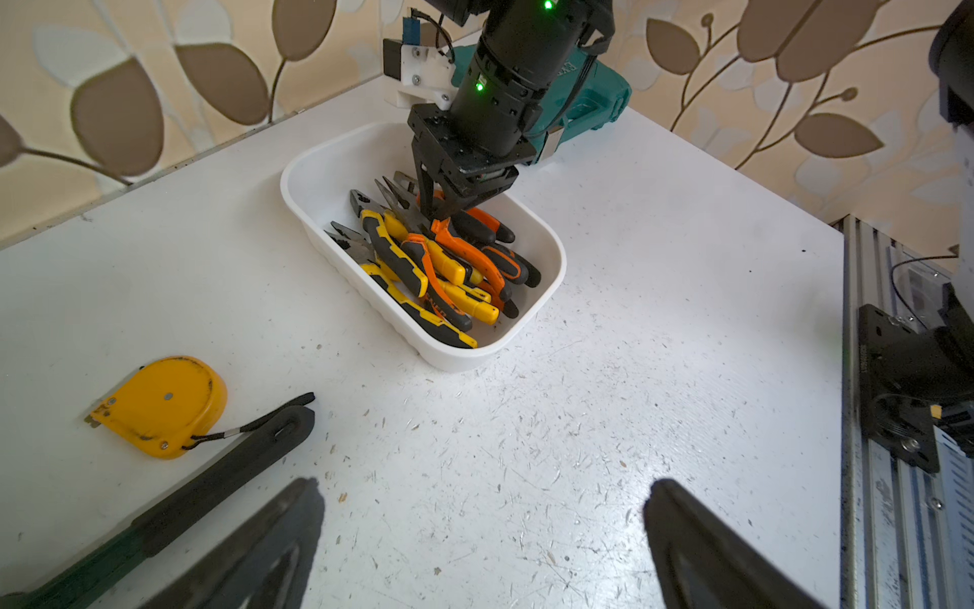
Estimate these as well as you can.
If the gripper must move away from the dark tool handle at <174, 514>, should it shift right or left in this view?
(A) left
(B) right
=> (B) right
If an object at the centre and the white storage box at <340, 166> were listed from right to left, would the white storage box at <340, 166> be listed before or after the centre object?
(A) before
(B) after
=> (B) after
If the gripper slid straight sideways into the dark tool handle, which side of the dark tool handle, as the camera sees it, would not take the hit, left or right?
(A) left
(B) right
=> (A) left
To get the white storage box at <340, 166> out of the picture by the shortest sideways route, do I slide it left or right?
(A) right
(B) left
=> (B) left
